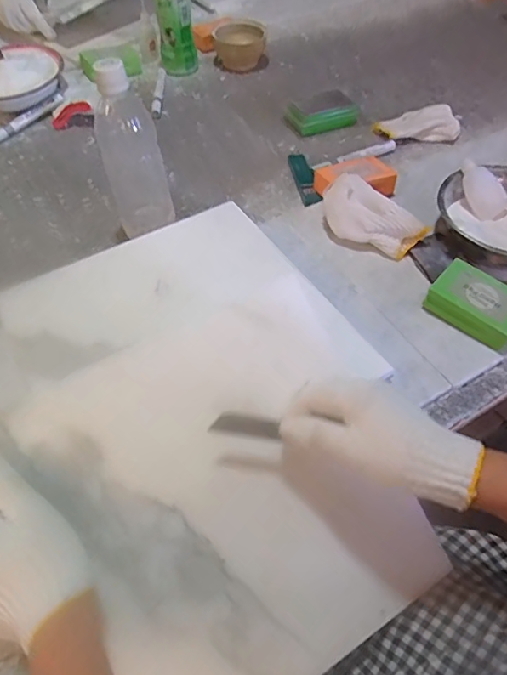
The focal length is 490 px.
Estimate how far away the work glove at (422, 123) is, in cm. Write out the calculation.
Endpoints: (373, 124), (460, 124)
Real size ≈ 13.4 cm
Apparent size = 460 - 373 = 87 px
Depth = focal length * real size / apparent size = 490 * 13.4 / 87 = 75.5 cm
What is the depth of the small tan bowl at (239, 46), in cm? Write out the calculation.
Endpoints: (213, 46), (266, 46)
Real size ≈ 9.5 cm
Apparent size = 266 - 213 = 53 px
Depth = focal length * real size / apparent size = 490 * 9.5 / 53 = 87.8 cm
